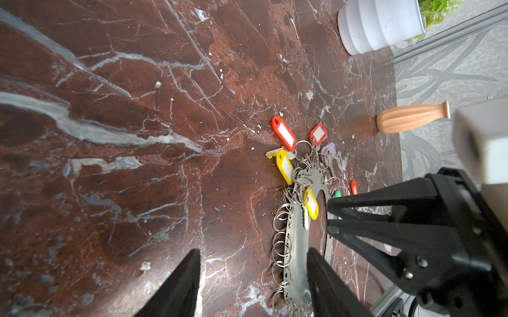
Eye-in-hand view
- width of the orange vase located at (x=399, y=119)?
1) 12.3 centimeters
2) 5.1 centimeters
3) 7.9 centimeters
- 2) 5.1 centimeters
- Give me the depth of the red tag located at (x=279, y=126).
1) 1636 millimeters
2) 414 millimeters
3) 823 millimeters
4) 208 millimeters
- 4) 208 millimeters
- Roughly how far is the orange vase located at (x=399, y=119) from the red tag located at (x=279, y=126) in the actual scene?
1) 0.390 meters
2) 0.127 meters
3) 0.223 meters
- 1) 0.390 meters
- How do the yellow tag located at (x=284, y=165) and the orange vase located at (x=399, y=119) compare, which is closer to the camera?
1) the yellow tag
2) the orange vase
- 1) the yellow tag
